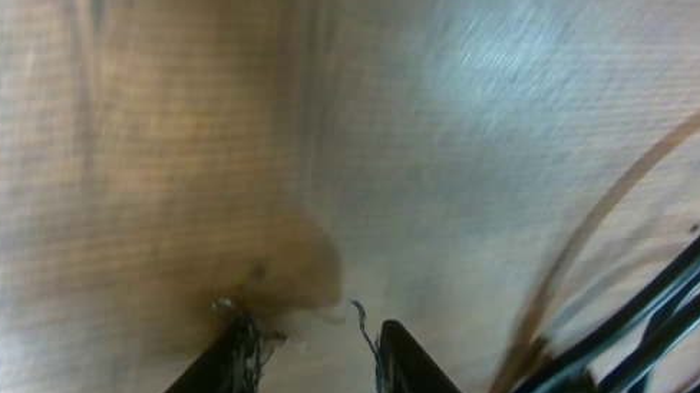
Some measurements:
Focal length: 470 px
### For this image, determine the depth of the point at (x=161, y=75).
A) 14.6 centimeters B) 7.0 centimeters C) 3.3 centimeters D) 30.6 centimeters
B

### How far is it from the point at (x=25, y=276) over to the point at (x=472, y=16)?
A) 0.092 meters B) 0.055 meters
A

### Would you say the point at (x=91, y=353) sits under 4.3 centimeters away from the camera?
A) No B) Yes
A

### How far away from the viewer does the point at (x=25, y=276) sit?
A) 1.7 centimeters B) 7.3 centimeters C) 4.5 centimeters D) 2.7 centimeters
B

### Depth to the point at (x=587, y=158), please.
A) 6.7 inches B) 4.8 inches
B

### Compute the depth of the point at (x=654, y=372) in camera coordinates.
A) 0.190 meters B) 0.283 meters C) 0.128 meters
A

